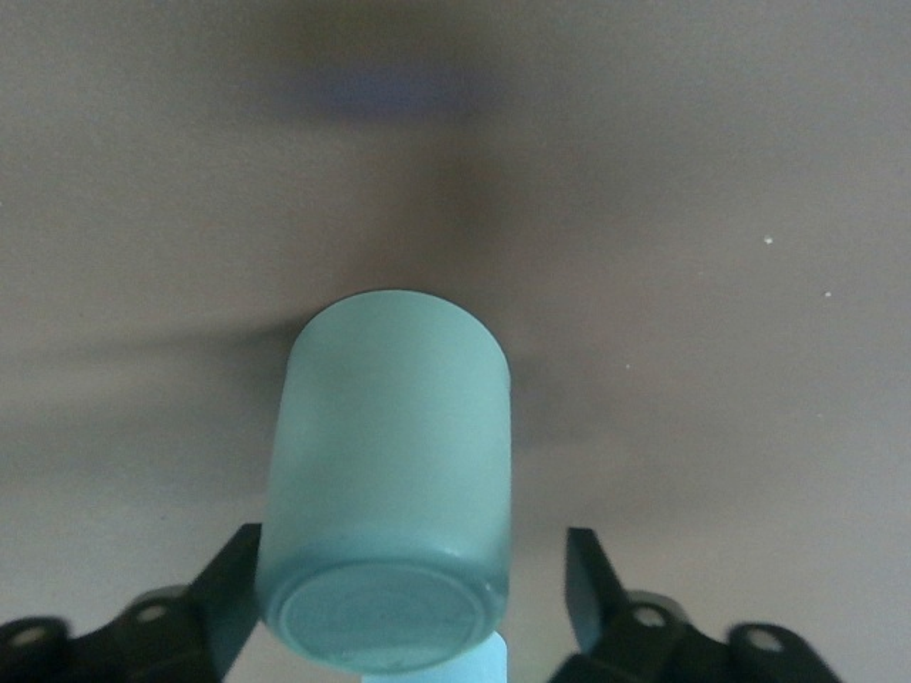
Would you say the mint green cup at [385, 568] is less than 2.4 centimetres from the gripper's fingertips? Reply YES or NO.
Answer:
NO
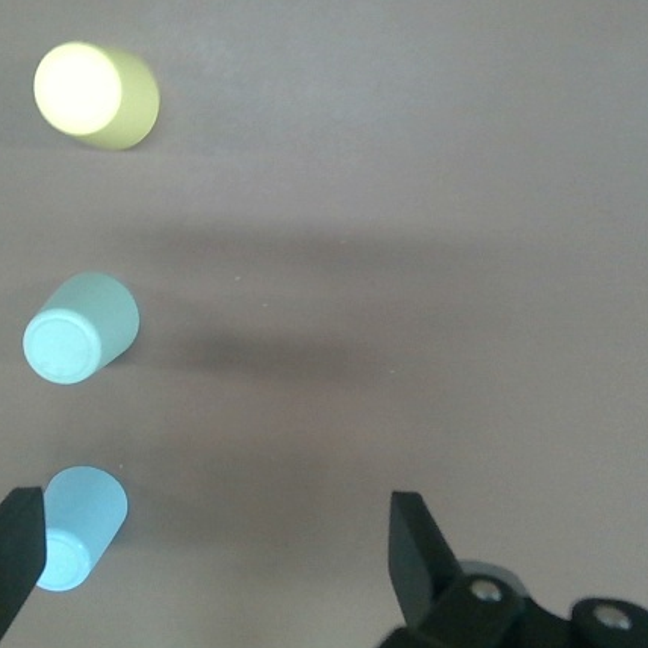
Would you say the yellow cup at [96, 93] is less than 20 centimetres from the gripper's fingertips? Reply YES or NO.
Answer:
NO
